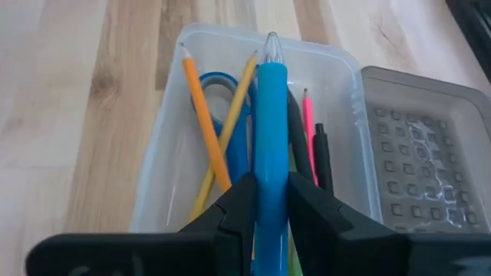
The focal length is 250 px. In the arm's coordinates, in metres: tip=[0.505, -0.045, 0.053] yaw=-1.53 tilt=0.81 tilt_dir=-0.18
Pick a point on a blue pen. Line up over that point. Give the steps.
Blue pen: pixel (270, 146)
Spot straight below the gripper: (271, 182)
Gap right in the picture: about -0.005 m
Gap up in the picture: about 0.010 m
Picture right, in the arm's axes = (cos(yaw), sin(yaw)) = (cos(-1.53), sin(-1.53)) = (0.041, -0.999)
Picture up, in the arm's axes = (-sin(yaw), cos(yaw)) = (0.999, 0.041)
Move = gap right * picture right + gap up * picture up = -0.005 * (0.041, -0.999) + 0.010 * (0.999, 0.041) = (0.010, 0.005) m
Target = tip + move = (0.505, -0.045) + (0.010, 0.005) = (0.515, -0.040) m
Length of the move = sqrt(0.010^2 + 0.005^2) = 0.011 m
Already lined up (within 0.02 m)? 0.011 < 0.02, so yes
